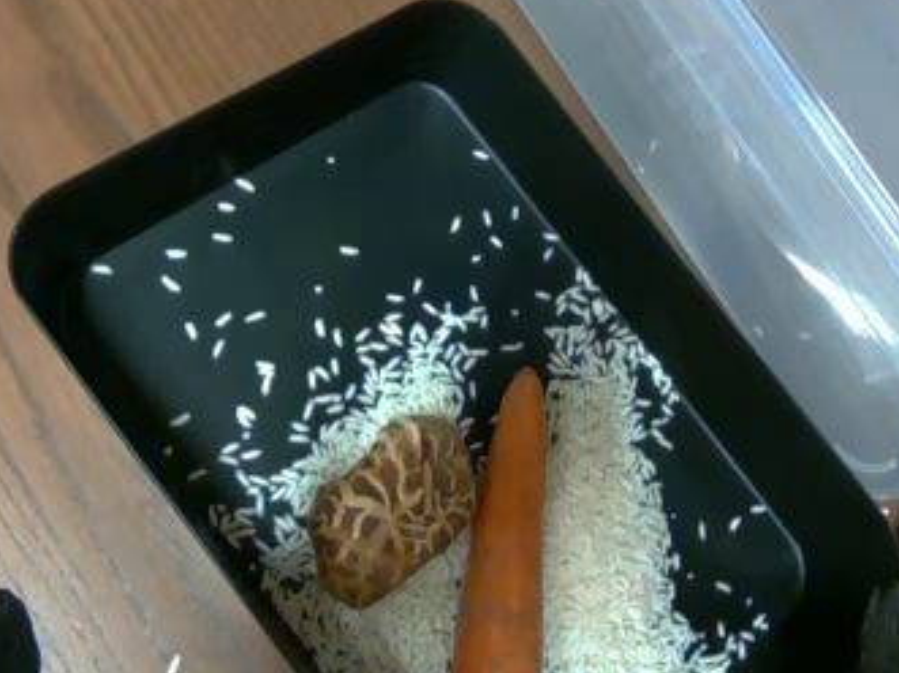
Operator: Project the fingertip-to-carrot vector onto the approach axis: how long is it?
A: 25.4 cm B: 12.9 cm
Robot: B
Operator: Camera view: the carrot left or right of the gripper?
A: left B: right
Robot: B
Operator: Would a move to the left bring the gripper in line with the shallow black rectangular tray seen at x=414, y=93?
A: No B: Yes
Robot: B
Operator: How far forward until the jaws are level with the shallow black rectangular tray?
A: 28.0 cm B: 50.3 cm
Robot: A
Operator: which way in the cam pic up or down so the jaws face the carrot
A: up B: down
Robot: B
